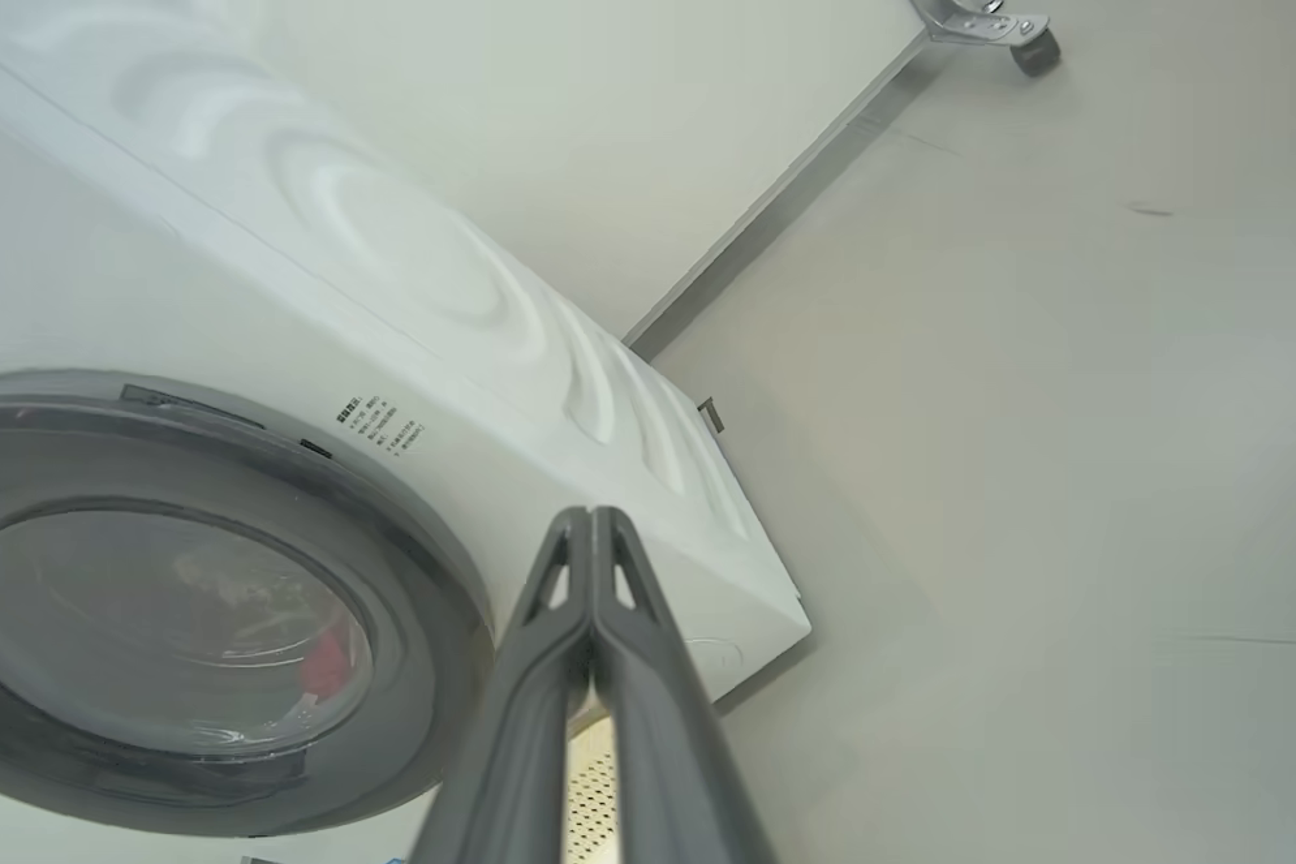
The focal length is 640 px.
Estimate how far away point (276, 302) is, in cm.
34.4
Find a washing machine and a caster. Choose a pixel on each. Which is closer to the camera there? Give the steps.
Washing machine: pixel (188, 418), depth ≈ 35.3 cm
Caster: pixel (1040, 54), depth ≈ 68.0 cm
Compare the depths: 35.3 < 68.0
Closer to the camera: washing machine
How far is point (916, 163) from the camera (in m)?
0.801
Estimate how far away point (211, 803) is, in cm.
57.4
